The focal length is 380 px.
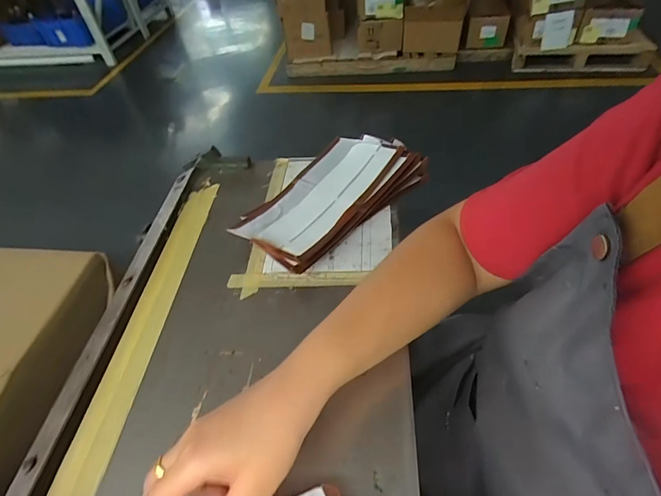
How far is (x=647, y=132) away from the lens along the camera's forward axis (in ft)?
0.651

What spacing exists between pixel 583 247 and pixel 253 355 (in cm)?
27.6

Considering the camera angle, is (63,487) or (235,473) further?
(63,487)

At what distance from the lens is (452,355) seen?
19.63 inches

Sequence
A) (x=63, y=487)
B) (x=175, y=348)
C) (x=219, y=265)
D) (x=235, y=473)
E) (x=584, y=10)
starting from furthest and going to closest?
(x=584, y=10) > (x=219, y=265) > (x=175, y=348) > (x=63, y=487) > (x=235, y=473)

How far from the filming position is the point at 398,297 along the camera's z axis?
291 mm

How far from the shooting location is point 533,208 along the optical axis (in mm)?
273

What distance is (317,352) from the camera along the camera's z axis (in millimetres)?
260

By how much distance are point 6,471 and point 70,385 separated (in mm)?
268

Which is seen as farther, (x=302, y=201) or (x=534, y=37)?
(x=534, y=37)

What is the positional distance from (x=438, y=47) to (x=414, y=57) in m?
0.167

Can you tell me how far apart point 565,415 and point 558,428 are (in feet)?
0.037

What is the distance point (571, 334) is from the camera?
201 mm

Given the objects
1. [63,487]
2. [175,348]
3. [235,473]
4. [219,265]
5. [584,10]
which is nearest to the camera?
[235,473]

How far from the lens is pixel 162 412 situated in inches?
12.94

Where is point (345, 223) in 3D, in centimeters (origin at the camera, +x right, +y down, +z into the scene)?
(1.7, -2.8, 43.0)

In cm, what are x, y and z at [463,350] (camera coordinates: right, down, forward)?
(17.4, 13.4, 49.7)

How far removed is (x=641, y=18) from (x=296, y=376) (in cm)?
256.3

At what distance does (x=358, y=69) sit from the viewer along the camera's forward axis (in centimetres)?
252.2

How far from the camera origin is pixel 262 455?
0.738 feet

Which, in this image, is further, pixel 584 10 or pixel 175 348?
pixel 584 10

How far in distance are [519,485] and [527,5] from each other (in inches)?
92.67

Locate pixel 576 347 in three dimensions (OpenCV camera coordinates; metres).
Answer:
(0.124, 0.050, 0.191)
